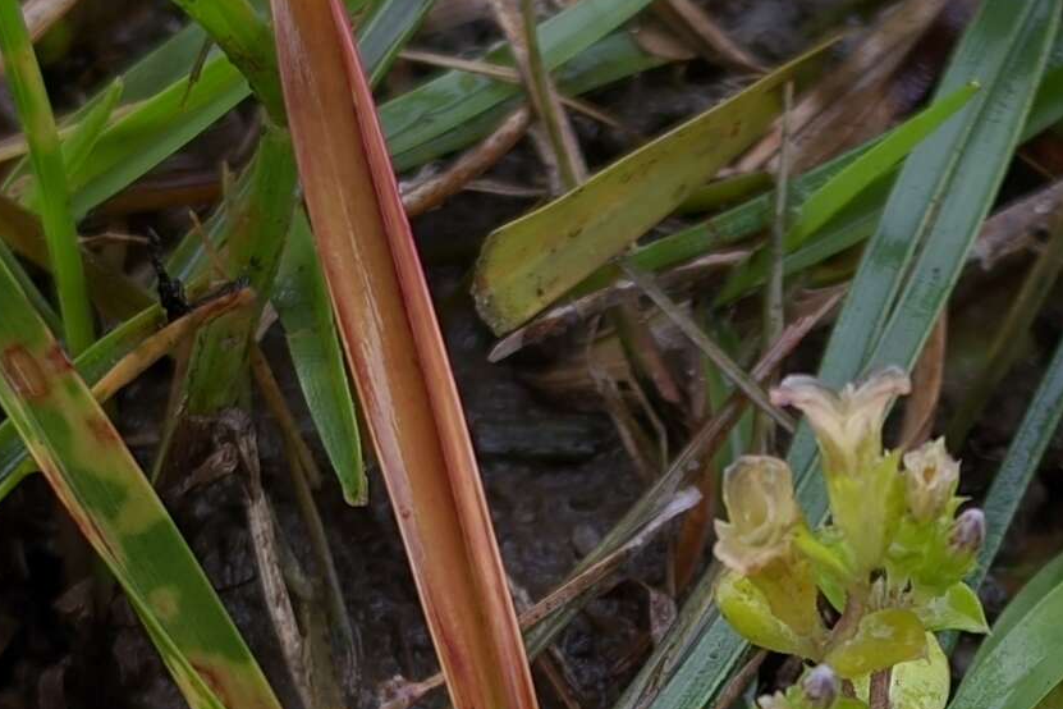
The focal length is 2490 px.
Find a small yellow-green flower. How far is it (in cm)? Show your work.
Location: (853, 458)
Edge pixels: (843, 388), (869, 571)
Size in the image = √((869 - 843)² + (571 - 388)²) = 185 px
True size ≈ 1.2 cm
Depth = focal length · true size / size in the image = 2490 · 1.2 / 185 = 16.2 cm
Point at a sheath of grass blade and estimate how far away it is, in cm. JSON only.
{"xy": [86, 469], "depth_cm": 17.1}
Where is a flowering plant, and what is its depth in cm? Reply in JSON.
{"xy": [843, 613], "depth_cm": 16.9}
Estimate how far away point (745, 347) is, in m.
0.209
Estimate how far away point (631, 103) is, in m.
0.232
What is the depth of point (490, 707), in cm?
16.5
